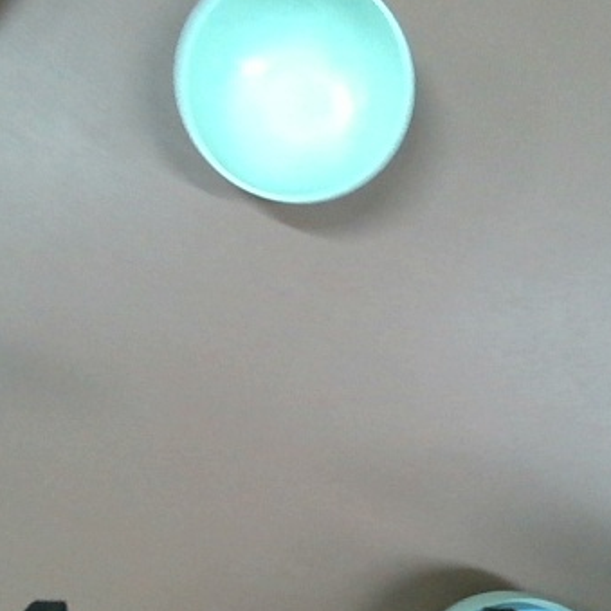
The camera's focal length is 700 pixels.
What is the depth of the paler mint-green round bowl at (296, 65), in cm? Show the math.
True size ≈ 13.7 cm
Opposite edges: (175, 81), (413, 81)
Apparent size = 413 - 175 = 238 px
Distance from the camera = focal length · true size / apparent size = 700 · 13.7 / 238 = 40.3 cm
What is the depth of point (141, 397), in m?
0.473
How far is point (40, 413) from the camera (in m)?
0.471
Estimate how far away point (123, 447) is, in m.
0.476
